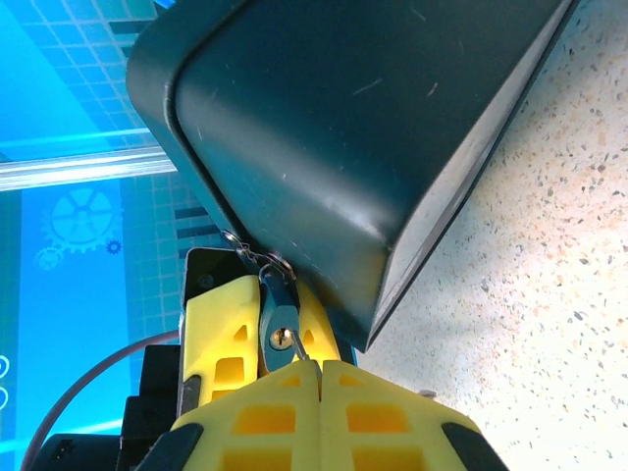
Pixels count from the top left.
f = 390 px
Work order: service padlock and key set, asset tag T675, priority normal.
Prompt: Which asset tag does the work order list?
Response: T675

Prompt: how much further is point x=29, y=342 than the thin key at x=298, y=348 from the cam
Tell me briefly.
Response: Looks like 560mm.

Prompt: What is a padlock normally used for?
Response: Locking things shut

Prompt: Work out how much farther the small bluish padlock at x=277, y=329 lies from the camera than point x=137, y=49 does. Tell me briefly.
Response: Roughly 37mm farther from the camera.

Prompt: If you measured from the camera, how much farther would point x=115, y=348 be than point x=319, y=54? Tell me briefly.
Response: It's 624mm deeper.

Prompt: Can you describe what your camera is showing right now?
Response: Yellow gripper fingers are at a small padlock with a key in it, beside a dark, scratched box-like object on a speckled pale surface.

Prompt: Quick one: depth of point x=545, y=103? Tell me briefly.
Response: 175mm or so.

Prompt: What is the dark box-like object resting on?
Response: It is resting on a pale, speckled surface.

